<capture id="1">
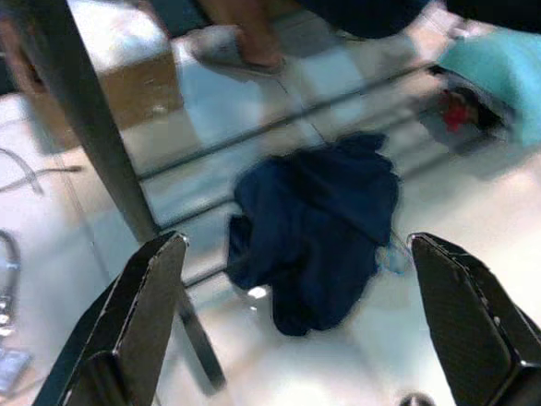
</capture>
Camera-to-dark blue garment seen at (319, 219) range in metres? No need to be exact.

0.69

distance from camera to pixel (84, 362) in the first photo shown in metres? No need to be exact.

0.06

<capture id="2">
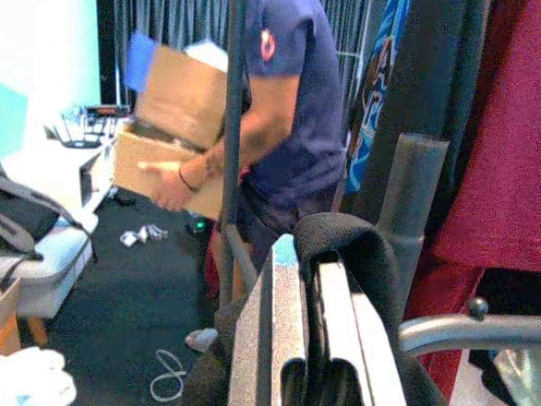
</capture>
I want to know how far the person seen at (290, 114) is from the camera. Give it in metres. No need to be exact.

0.78

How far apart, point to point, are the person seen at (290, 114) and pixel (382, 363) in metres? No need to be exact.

0.74

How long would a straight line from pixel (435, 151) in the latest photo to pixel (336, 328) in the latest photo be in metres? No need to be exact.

0.08

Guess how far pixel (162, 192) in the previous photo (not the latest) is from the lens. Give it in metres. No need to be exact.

0.81

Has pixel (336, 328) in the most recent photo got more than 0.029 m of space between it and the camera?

yep

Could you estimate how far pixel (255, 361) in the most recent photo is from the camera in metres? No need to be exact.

0.07

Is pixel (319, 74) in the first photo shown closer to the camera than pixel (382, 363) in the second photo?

nope

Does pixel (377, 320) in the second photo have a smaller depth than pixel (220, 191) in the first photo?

yep

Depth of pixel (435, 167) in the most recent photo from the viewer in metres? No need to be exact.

0.13

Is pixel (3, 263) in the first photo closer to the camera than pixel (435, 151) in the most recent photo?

nope

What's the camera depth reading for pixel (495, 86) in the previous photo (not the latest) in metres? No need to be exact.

0.78

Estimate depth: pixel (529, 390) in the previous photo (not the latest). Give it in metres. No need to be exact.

0.07

